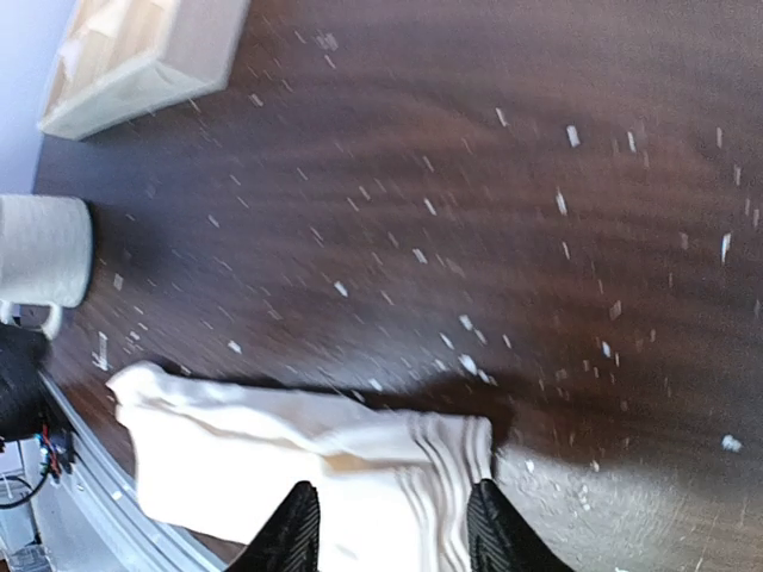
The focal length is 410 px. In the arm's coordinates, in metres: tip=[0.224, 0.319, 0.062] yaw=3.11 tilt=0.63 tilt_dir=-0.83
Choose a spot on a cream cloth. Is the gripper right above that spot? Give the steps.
Cream cloth: at (223, 449)
Spot straight below the gripper: (450, 444)
Offset right in the image ≈ -0.107 m
Offset up in the image ≈ -0.020 m
Image right, in the arm's axes = (cos(yaw), sin(yaw)) = (cos(3.11), sin(3.11)) = (-1.000, 0.032)
Image up, in the arm's axes = (-sin(yaw), cos(yaw)) = (-0.032, -1.000)
Move = offset right * image right + offset up * image up = -0.107 * (-1.000, 0.032) + (-0.020) * (-0.032, -1.000) = (0.108, 0.017) m
Target = tip + move = (0.224, 0.319) + (0.108, 0.017) = (0.332, 0.336) m
Distance to move = sqrt(0.108^2 + 0.017^2) = 0.109 m
Lined up (within 0.02 m)? 0.109 >= 0.02, so no
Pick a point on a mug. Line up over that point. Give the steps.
Mug: at (45, 231)
Spot straight below the gripper: (450, 444)
Offset right in the image ≈ -0.311 m
Offset up in the image ≈ 0.105 m
Image right, in the arm's axes = (cos(yaw), sin(yaw)) = (cos(3.11), sin(3.11)) = (-1.000, 0.032)
Image up, in the arm's axes = (-sin(yaw), cos(yaw)) = (-0.032, -1.000)
Move = offset right * image right + offset up * image up = -0.311 * (-1.000, 0.032) + 0.105 * (-0.032, -1.000) = (0.308, -0.115) m
Target = tip + move = (0.224, 0.319) + (0.308, -0.115) = (0.532, 0.204) m
Distance to move = sqrt(0.308^2 + (-0.115)^2) = 0.329 m
Lined up already (within 0.02 m)? 0.329 >= 0.02, so no
